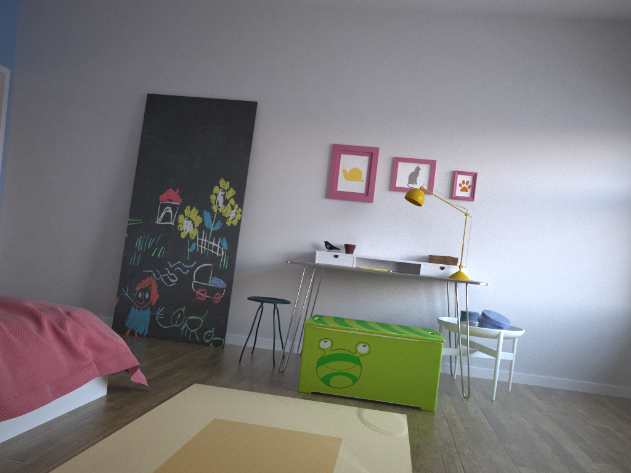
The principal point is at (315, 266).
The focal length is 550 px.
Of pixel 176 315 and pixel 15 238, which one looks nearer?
pixel 176 315

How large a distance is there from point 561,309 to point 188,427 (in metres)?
3.07

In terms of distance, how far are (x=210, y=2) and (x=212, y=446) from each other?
12.5ft

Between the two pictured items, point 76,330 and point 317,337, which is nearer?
point 76,330

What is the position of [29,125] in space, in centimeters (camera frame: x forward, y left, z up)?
(479, 251, 123)

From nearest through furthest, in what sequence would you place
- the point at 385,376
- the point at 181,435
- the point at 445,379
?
the point at 181,435
the point at 385,376
the point at 445,379

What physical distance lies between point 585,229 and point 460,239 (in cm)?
93

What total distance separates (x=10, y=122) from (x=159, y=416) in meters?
3.64

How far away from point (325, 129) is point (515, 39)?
5.30 ft

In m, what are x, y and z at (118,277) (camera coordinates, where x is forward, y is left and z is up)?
(4.68, 1.69, -0.09)

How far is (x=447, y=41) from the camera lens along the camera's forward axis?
430 centimetres

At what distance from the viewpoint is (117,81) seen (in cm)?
467

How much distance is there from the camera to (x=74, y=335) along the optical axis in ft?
7.71

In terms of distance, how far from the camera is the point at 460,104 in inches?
169

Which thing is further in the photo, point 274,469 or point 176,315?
point 176,315

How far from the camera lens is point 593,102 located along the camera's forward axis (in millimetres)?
4148

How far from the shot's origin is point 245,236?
4.52 meters

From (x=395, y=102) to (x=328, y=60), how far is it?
65 centimetres

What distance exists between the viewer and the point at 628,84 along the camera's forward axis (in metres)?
4.11

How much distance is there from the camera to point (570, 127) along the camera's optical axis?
4174 millimetres

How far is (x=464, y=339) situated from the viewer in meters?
4.01

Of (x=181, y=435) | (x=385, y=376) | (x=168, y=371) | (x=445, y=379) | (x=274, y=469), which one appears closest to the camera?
(x=274, y=469)

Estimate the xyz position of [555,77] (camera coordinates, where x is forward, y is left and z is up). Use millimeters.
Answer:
(4186, -1841, 1448)
